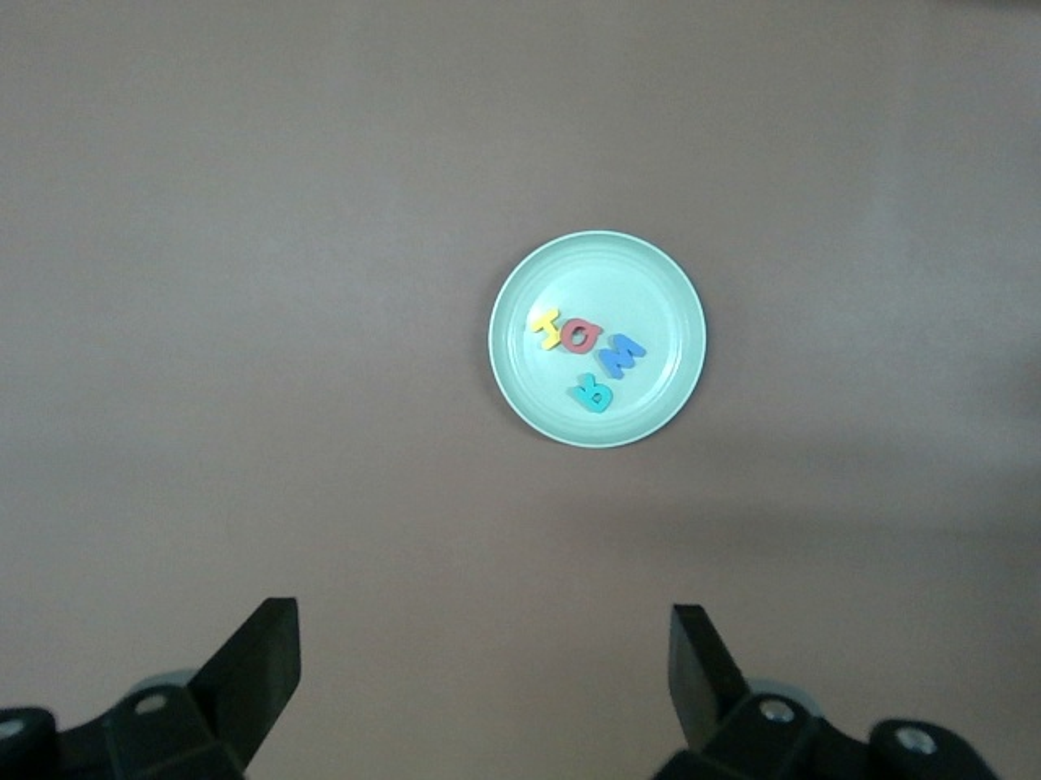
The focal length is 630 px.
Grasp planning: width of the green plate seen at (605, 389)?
The true width of the green plate seen at (605, 389) is 0.199m.
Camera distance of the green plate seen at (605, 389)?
The green plate seen at (605, 389) lies at roughly 0.603m from the camera.
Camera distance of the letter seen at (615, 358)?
The letter seen at (615, 358) lies at roughly 0.597m from the camera.
